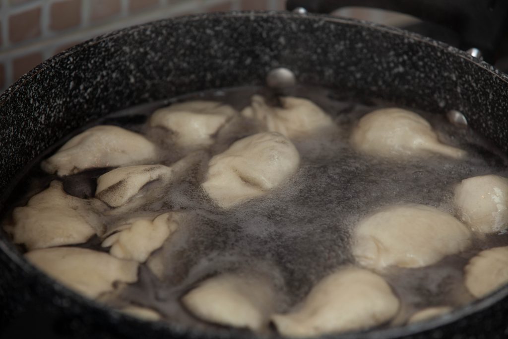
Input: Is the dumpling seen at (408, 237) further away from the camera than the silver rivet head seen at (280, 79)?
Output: No
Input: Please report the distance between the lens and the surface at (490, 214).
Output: The depth at the surface at (490, 214) is 0.469 m.
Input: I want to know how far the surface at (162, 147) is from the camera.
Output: The surface at (162, 147) sits 0.513 m from the camera.
